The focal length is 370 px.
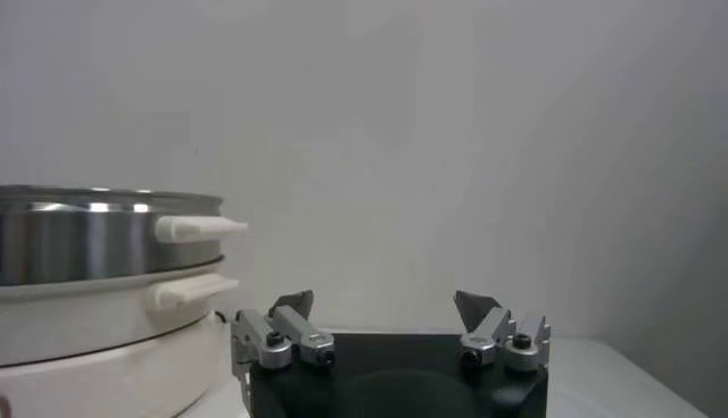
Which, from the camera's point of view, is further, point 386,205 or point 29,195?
point 386,205

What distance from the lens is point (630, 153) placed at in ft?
1.872

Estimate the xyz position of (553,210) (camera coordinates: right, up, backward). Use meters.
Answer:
(0.297, 0.000, -0.595)

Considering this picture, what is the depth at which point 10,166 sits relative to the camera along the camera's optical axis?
79.4 cm

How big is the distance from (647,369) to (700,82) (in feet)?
1.451

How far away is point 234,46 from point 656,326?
86.4cm

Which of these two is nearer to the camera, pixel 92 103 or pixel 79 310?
pixel 79 310

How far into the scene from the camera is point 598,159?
22.83 inches

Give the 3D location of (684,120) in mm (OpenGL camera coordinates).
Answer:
(475, 135, -555)

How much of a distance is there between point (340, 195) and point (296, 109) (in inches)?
7.04

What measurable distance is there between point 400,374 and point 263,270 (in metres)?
0.595

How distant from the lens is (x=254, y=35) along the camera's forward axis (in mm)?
695

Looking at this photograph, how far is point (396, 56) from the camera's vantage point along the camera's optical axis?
639mm

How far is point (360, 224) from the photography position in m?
0.656

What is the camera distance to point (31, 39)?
0.767m

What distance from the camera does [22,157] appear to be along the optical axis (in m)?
0.788

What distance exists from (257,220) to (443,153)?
357 mm

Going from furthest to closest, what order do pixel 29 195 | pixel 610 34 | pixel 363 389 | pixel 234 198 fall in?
1. pixel 234 198
2. pixel 610 34
3. pixel 29 195
4. pixel 363 389

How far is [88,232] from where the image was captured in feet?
0.956

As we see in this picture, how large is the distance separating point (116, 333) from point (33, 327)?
0.053 meters

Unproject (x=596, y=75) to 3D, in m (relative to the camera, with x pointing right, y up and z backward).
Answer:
(0.357, 0.211, -0.577)

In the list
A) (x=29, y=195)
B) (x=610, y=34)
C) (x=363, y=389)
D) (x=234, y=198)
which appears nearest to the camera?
(x=363, y=389)

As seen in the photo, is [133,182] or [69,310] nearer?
[69,310]
